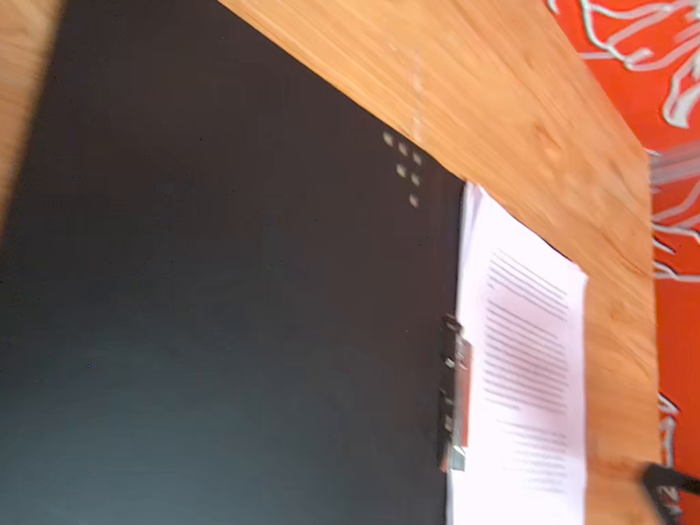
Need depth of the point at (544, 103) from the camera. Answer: 50.8 cm
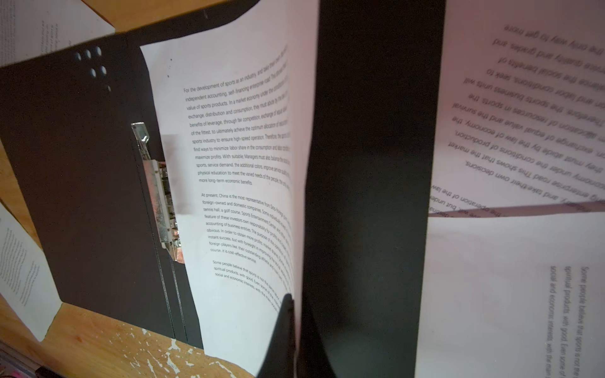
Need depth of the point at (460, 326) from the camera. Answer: 14.7 cm
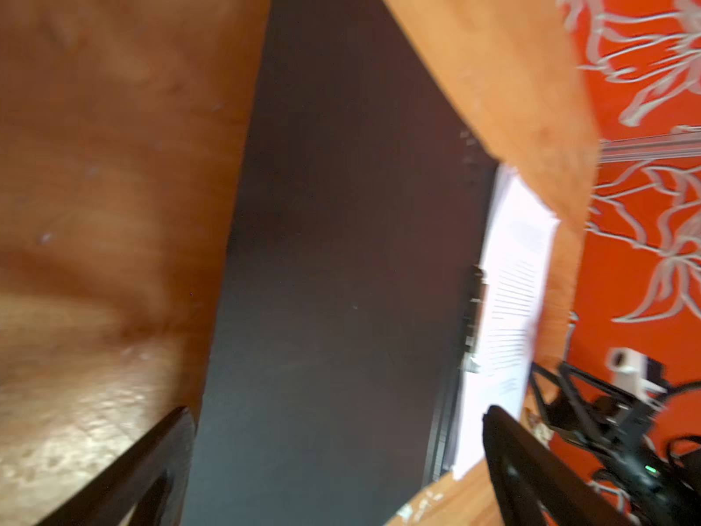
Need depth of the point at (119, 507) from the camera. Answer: 6.4 cm
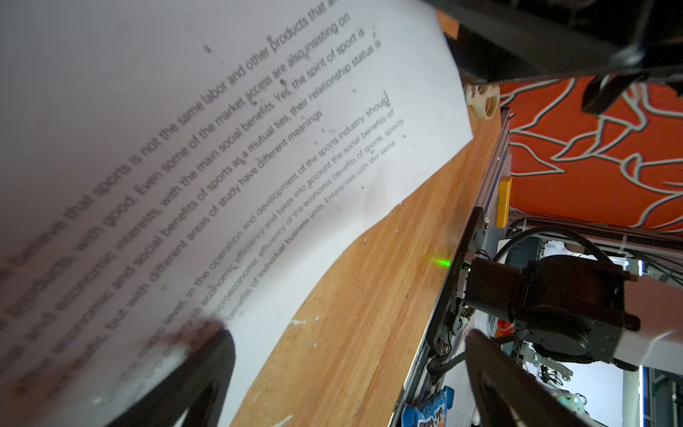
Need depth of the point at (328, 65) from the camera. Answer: 9.6 cm
